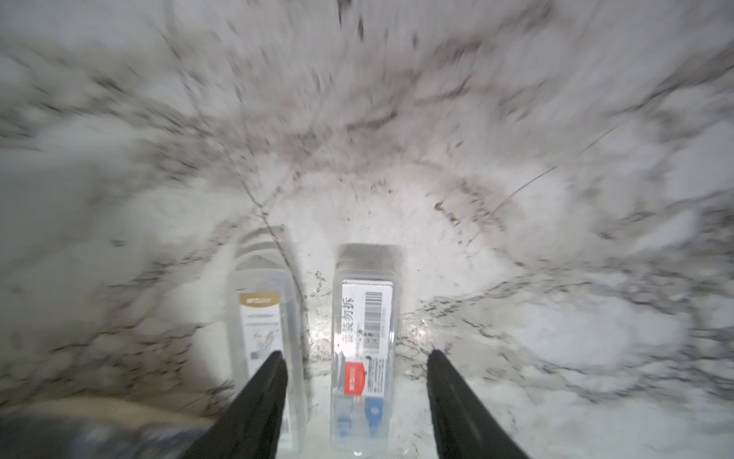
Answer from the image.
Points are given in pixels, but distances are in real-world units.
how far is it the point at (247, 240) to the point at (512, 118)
Straight line: 175 millimeters.
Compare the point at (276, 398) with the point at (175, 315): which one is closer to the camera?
Closer: the point at (276, 398)
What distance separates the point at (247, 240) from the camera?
The camera is 164 millimeters from the point at (247, 240).
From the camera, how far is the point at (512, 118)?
The depth is 153 millimeters.
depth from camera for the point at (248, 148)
Its depth is about 153 millimeters.
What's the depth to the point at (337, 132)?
152 millimeters from the camera.
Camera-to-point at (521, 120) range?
It's about 153 millimeters away.
